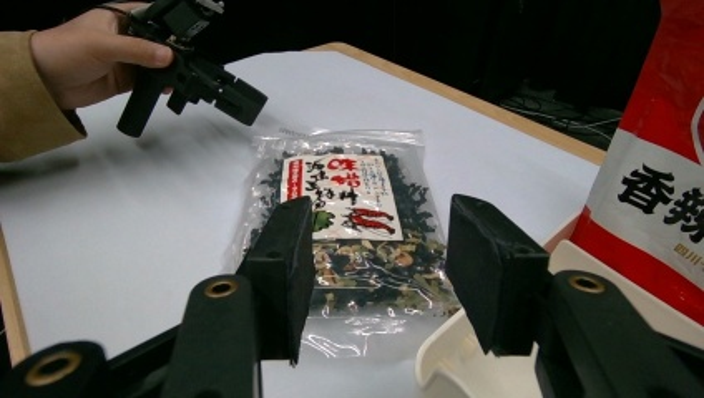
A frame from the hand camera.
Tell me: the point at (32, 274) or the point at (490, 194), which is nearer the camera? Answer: the point at (32, 274)
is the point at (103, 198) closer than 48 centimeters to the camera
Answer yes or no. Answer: yes
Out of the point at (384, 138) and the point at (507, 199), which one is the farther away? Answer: the point at (384, 138)
